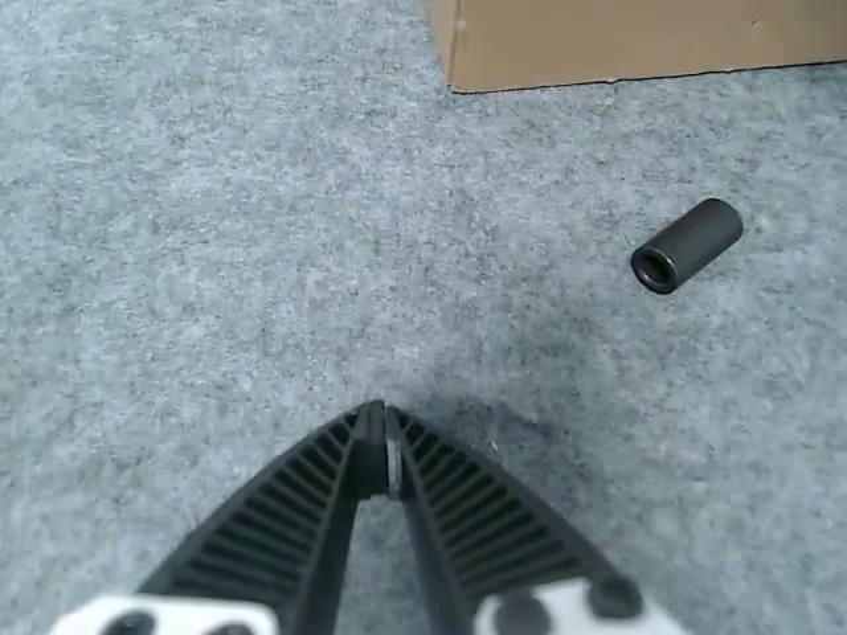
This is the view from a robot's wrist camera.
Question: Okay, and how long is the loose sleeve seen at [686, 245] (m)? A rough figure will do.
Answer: 0.04 meters

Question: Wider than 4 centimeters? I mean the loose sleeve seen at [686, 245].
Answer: No

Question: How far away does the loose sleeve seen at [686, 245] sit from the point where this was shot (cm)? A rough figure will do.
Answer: 19 centimeters

